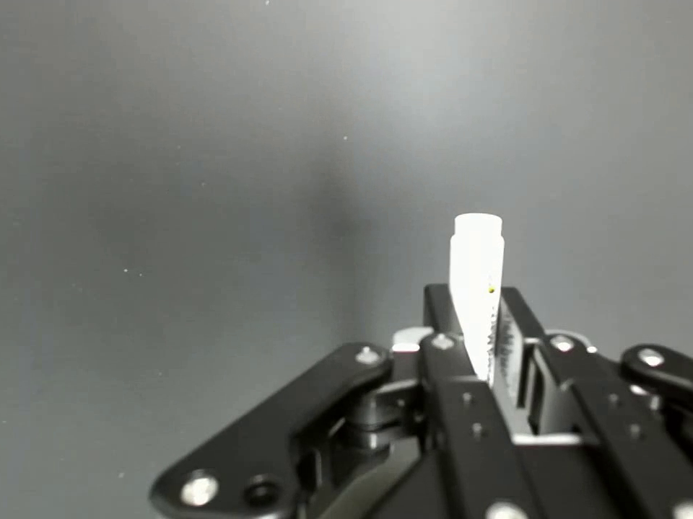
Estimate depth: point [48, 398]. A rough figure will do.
I'd estimate 30cm.
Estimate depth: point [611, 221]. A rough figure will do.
I'd estimate 29cm.
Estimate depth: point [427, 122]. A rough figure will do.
I'd estimate 27cm.
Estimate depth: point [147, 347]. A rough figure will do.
I'd estimate 30cm.
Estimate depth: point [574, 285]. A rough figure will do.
I'd estimate 29cm.
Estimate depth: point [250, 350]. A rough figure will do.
I'd estimate 30cm.
